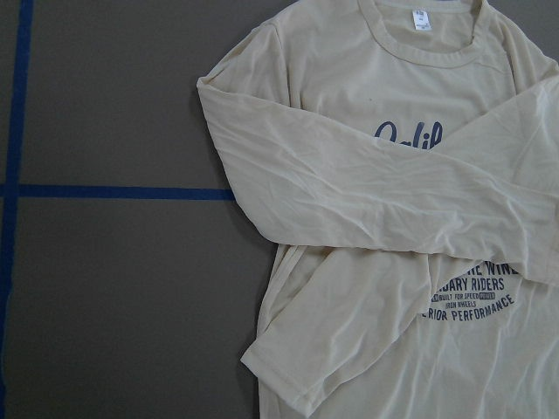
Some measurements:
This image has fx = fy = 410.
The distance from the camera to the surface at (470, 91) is 46.9 cm.
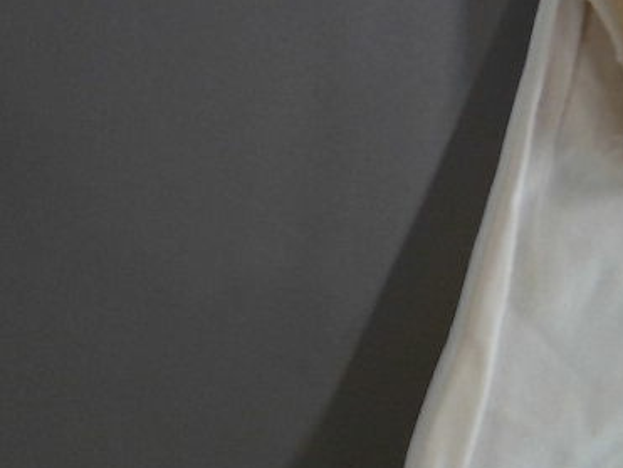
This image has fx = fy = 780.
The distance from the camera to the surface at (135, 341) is 16.6 cm.
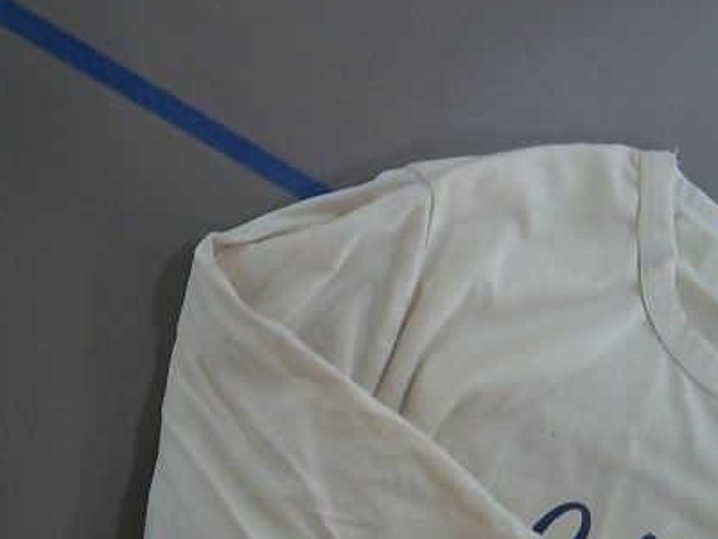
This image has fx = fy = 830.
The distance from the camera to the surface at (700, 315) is 39.4 cm.
